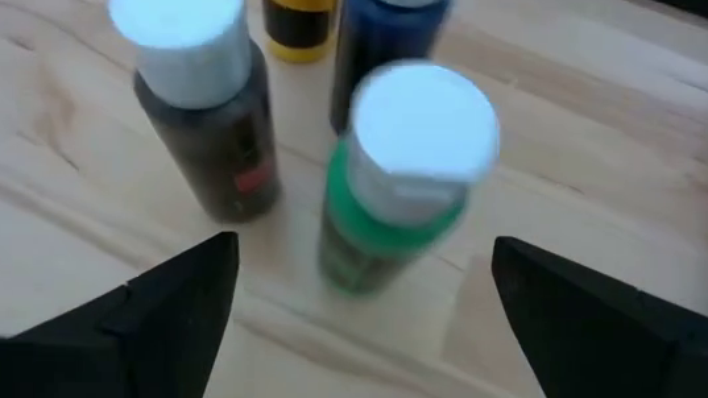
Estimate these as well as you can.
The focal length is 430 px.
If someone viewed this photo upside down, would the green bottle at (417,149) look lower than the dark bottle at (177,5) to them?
No.

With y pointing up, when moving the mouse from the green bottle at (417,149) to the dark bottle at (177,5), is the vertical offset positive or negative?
Positive.

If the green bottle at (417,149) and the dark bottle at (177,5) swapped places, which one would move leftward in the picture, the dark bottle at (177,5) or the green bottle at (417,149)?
The green bottle.

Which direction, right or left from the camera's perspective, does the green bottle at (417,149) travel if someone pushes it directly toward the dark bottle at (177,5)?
Left.

